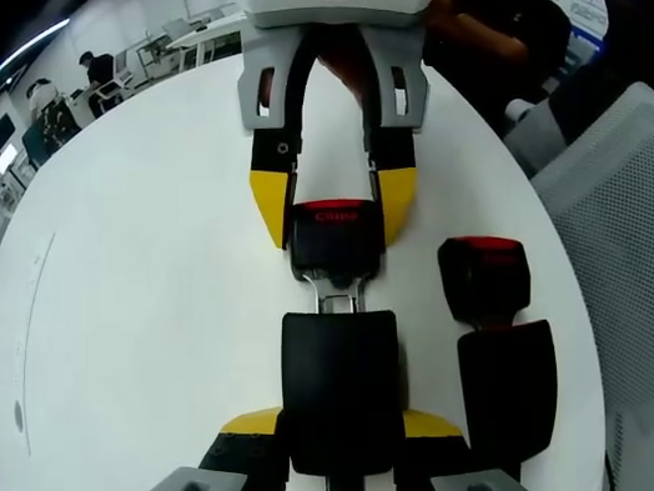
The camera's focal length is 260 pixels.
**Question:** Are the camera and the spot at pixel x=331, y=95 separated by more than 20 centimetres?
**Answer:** yes

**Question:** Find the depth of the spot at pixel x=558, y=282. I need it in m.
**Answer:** 0.140 metres

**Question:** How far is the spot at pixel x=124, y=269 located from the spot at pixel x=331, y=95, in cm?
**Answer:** 27.4 centimetres

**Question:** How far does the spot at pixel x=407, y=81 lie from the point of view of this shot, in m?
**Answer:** 0.112 metres

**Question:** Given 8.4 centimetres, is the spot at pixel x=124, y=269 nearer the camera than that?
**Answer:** no

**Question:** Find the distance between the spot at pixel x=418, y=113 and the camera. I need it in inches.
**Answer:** 4.7 inches

